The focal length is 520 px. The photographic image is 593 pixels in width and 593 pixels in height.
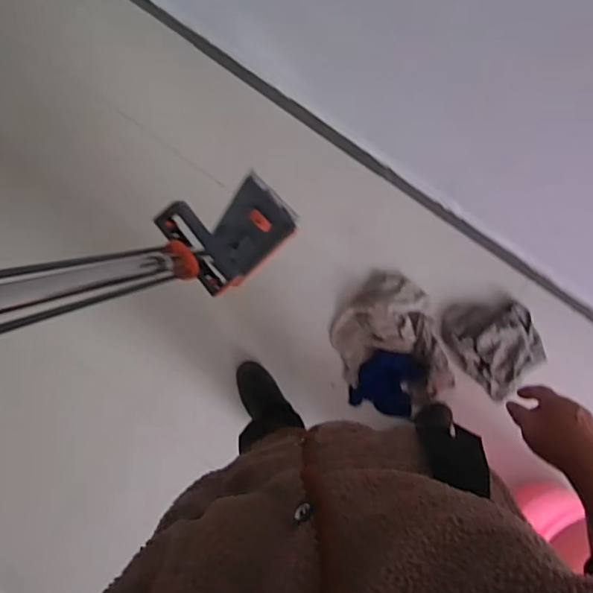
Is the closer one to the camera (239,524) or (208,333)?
(239,524)

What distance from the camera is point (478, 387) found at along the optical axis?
1245 millimetres

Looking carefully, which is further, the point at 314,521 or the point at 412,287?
the point at 412,287

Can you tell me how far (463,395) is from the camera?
4.098 ft

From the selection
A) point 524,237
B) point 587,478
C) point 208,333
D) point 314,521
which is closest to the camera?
point 314,521

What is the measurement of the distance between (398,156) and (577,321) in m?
0.583

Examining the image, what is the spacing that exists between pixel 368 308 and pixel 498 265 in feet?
1.045

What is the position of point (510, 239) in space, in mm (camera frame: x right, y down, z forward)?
(509, -135, 1236)

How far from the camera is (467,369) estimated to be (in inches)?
49.22

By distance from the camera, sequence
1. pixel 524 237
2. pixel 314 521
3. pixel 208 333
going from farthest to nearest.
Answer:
pixel 208 333, pixel 524 237, pixel 314 521

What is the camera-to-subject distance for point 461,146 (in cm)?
121.4

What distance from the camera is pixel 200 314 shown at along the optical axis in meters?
1.375

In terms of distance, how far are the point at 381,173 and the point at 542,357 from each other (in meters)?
0.589

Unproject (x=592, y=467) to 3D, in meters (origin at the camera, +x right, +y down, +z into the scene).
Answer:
(0.278, 0.160, 0.487)

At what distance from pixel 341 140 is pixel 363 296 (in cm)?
38.4

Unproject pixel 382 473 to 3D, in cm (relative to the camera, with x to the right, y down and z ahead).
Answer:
(5.8, 11.9, 34.9)

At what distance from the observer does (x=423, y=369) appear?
1.249m

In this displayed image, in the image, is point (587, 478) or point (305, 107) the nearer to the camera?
point (587, 478)

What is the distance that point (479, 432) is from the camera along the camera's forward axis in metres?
1.245

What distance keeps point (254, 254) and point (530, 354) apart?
2.367ft

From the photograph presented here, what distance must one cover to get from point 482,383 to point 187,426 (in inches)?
30.13

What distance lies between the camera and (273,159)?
1321 millimetres

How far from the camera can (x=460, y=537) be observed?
0.273 metres
